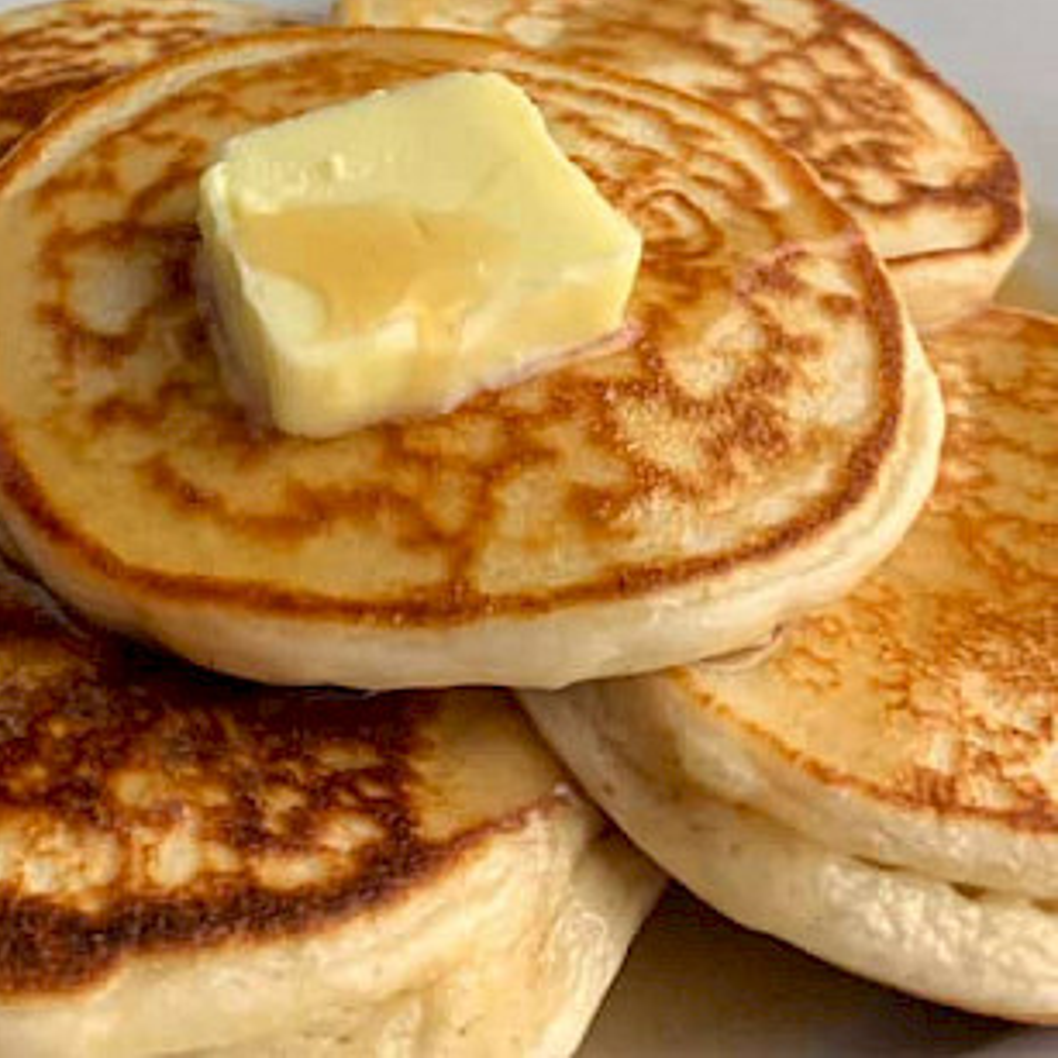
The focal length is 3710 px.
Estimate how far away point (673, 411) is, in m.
0.421
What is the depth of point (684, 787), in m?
0.406
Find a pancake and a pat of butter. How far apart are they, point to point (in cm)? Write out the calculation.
Pancake: pixel (477, 491), depth ≈ 41.1 cm
Pat of butter: pixel (404, 253), depth ≈ 42.0 cm
Gap across the image ≈ 2.7 cm
Depth gap = 42.0 - 41.1 = 0.9 cm
Distance = √(gap across the image² + depth gap²) = √(2.7² + 0.9²) = 2.8 cm
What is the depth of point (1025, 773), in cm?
40.3
